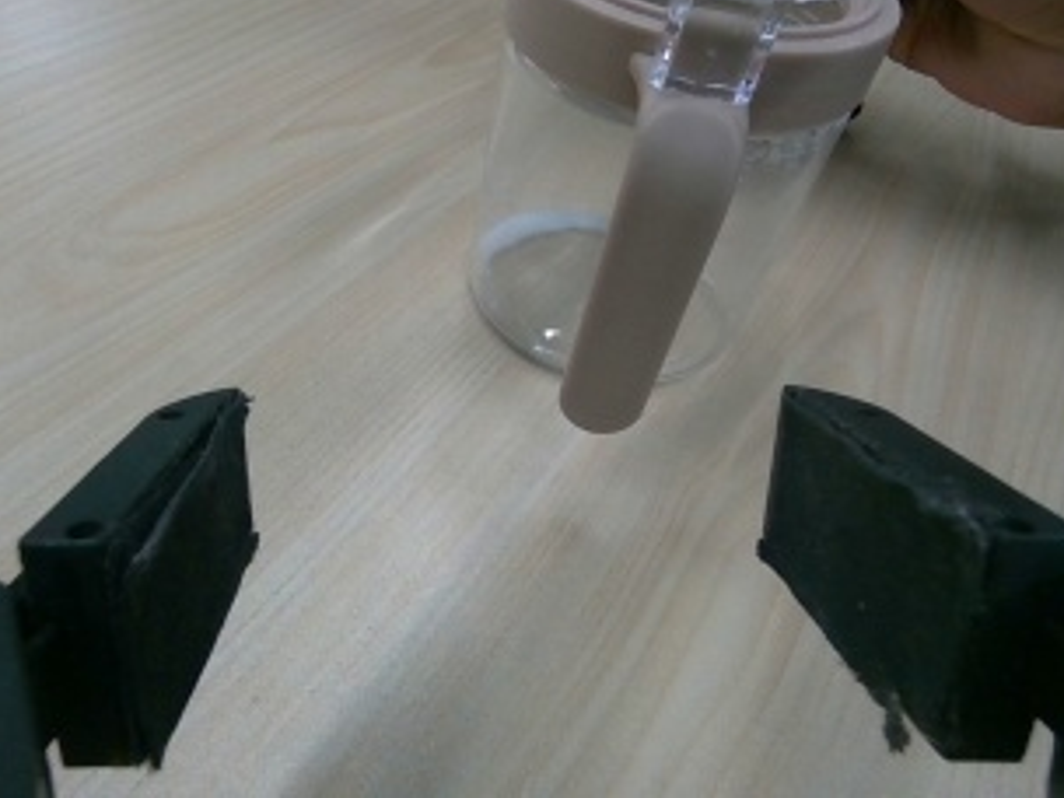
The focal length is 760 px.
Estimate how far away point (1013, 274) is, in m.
0.26
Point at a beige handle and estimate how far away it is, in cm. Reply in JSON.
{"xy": [680, 176], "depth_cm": 12.3}
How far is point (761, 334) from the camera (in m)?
0.22
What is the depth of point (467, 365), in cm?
20.3
